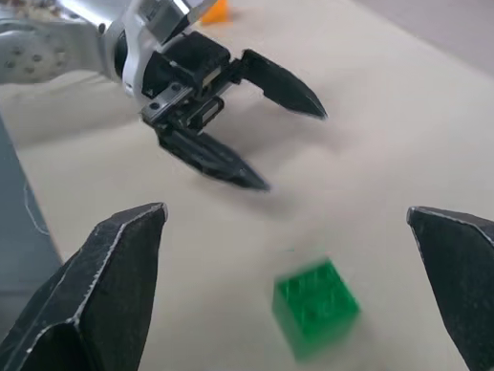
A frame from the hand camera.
<question>What width must the gripper clear to close on the green cube?
A: 2.0 cm
B: 3.9 cm</question>
<answer>B: 3.9 cm</answer>
<question>What distance is the green cube from the camera at?
A: 9.2 cm
B: 13.1 cm
C: 6.4 cm
D: 18.6 cm</question>
<answer>D: 18.6 cm</answer>
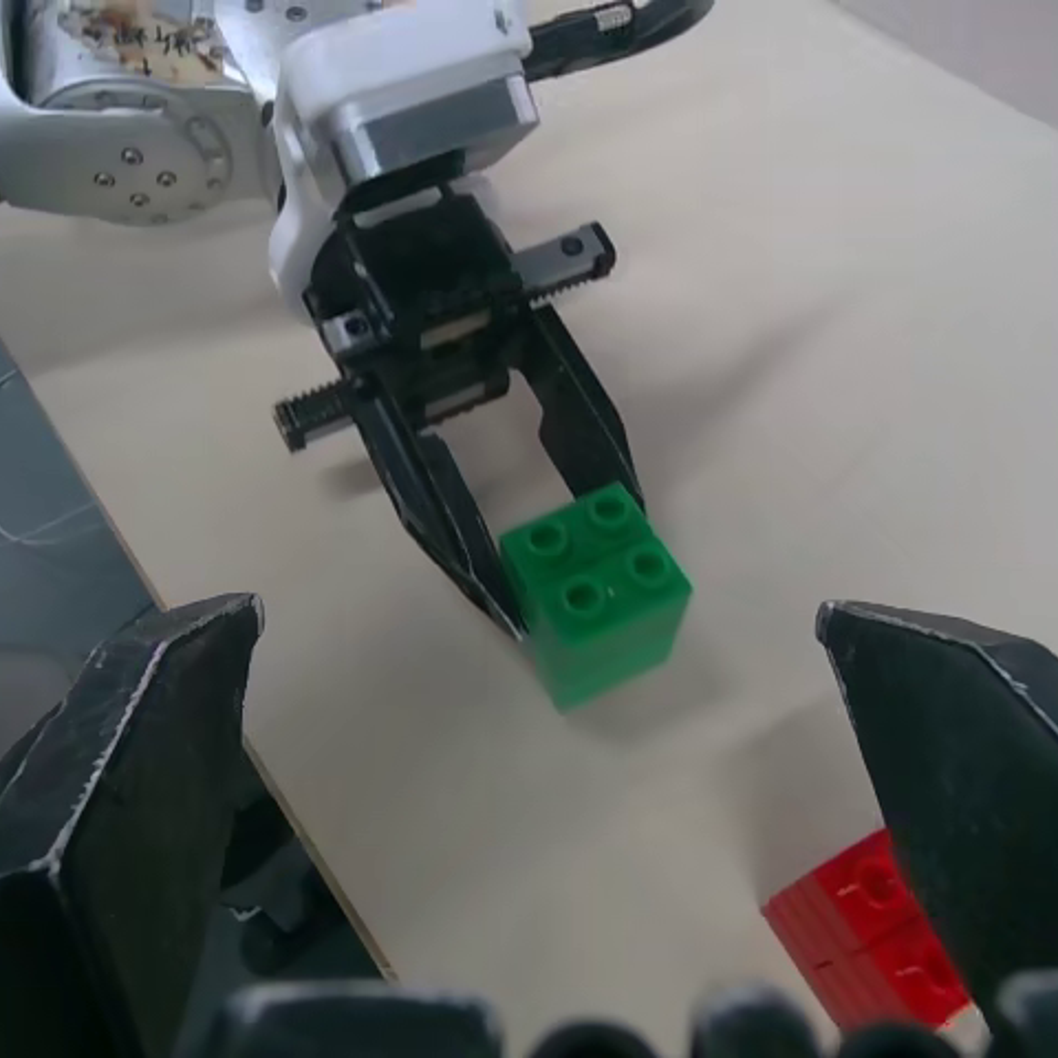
<question>What distance is the green cube from the camera at?
A: 9.1 cm
B: 73.6 cm
C: 18.2 cm
D: 36.6 cm</question>
<answer>C: 18.2 cm</answer>
